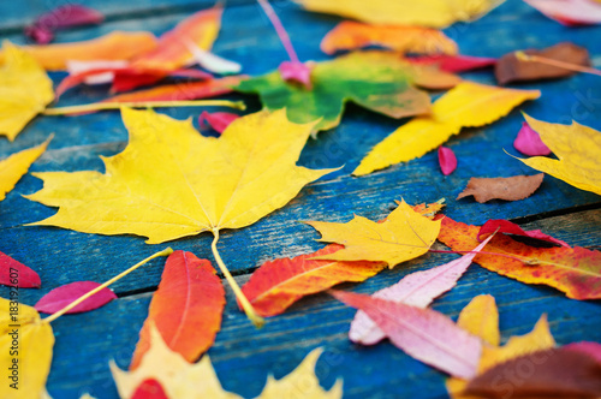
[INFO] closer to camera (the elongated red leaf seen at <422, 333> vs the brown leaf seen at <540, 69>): The elongated red leaf
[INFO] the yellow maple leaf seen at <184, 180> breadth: 138 millimeters
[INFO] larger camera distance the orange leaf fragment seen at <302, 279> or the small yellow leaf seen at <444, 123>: The small yellow leaf
